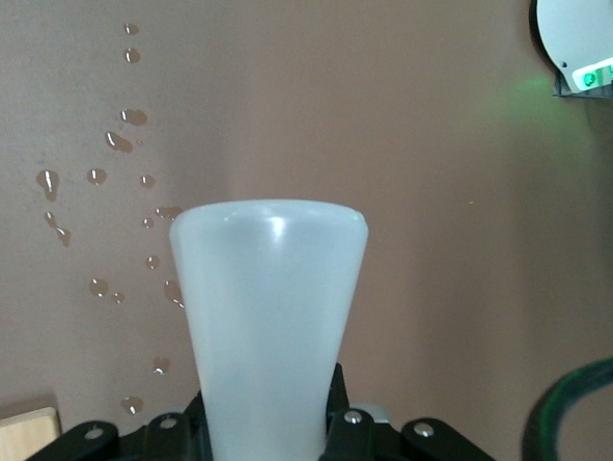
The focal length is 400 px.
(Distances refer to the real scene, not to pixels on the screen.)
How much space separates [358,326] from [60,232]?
0.274 m

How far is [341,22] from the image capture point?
39.9 centimetres

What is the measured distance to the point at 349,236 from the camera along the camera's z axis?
123 mm

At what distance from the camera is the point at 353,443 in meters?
0.101

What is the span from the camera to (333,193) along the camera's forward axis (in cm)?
39.1

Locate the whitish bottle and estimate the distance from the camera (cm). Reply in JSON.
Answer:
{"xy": [268, 319], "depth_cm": 11.4}

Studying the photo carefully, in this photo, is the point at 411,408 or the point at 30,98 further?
the point at 411,408

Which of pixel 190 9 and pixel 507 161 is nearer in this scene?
pixel 190 9

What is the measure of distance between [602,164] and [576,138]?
70 millimetres

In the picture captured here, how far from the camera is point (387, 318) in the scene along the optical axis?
41.6 cm

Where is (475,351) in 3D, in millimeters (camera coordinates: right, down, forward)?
(200, 143, 471)

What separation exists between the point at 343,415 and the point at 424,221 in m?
0.351

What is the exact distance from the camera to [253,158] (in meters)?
0.356

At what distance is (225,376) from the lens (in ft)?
0.384

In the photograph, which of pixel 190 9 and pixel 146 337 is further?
pixel 190 9

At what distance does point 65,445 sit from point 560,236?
1.980 feet

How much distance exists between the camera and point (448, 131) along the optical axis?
0.459 meters

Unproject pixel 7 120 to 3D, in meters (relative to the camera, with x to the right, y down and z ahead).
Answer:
(-0.209, -0.077, 0.278)
